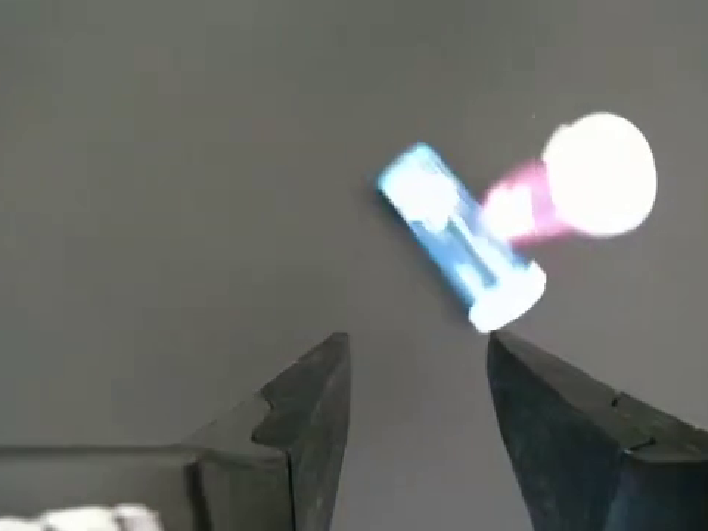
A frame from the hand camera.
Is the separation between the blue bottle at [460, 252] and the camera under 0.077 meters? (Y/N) N
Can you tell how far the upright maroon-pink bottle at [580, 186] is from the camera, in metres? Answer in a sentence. That's 0.120 meters.
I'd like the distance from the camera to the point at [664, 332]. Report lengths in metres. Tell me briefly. 0.184 meters or so.
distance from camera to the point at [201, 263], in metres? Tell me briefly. Somewhere near 0.166 meters.
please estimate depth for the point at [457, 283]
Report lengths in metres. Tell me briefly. Roughly 0.159 meters.
